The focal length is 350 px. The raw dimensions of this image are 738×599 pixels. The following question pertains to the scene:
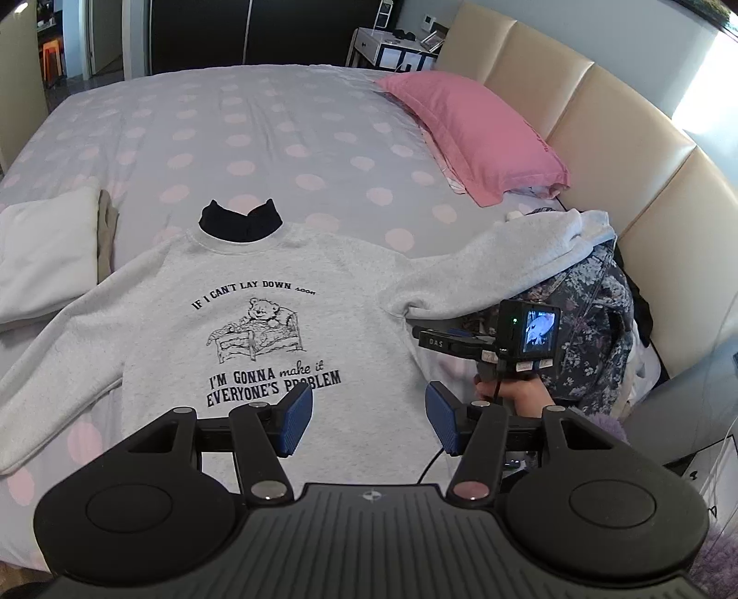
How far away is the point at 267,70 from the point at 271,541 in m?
1.534

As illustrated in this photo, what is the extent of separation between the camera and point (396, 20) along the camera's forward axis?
1788 millimetres

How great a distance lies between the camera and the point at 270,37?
63.65 inches

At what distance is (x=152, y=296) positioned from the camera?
48.1 centimetres

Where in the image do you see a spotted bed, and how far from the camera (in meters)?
[258, 138], 0.813 meters

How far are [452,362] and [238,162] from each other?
2.175 feet

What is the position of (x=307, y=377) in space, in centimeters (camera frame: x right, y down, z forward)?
(-9.8, 9.9, 48.8)

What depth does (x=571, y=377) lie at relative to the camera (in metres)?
0.501

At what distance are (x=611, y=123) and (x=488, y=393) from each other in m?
0.987

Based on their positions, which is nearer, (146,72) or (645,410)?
(645,410)

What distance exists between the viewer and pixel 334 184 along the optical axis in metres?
0.771

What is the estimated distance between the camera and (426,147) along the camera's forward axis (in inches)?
39.37

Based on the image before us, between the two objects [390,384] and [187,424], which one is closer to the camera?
[187,424]

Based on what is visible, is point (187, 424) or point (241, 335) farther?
point (241, 335)

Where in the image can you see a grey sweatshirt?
(258,332)

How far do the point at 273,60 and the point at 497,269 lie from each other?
2.164 metres

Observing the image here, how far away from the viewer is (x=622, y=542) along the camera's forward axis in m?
0.036

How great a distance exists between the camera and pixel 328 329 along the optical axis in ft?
1.764

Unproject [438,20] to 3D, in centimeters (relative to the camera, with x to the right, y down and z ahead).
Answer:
(36.6, -167.4, 144.8)
